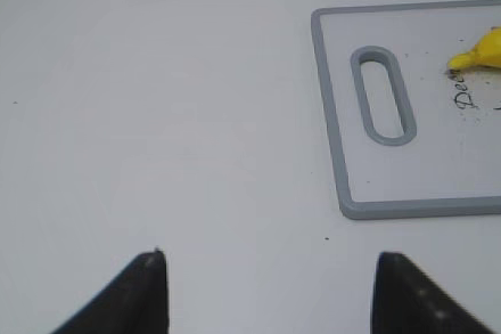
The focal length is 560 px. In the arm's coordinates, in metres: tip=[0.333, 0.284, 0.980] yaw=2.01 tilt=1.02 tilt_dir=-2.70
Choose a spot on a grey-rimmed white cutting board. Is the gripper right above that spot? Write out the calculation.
Grey-rimmed white cutting board: pixel (477, 157)
Where the gripper would land: below the picture
Error right in the picture ≈ 0.155 m
Error up in the picture ≈ 0.201 m
Picture right, in the arm's axes = (cos(yaw), sin(yaw)) = (cos(2.01), sin(2.01)) = (-0.425, 0.905)
Picture up, in the arm's axes = (-sin(yaw), cos(yaw)) = (-0.905, -0.425)
Move = error right · picture right + error up · picture up = 0.155 · (-0.425, 0.905) + 0.201 · (-0.905, -0.425) = (-0.248, 0.055) m
Target = tip + move = (0.333, 0.284) + (-0.248, 0.055) = (0.085, 0.339) m
Distance to move = √((-0.248)² + 0.055²) = 0.254 m
Lined up (within 0.02 m)? 0.254 ≥ 0.02, so no
